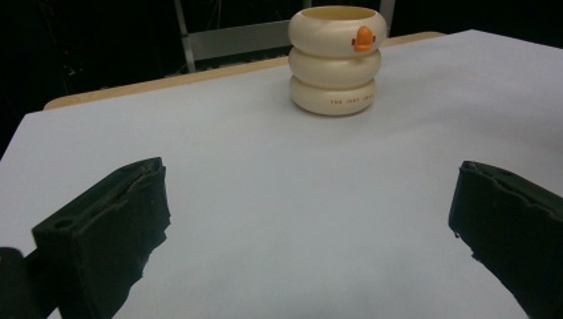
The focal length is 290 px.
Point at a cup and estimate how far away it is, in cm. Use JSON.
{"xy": [336, 32], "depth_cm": 26.9}
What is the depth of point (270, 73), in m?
0.440
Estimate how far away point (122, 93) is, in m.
0.440
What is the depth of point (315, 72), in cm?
29.6
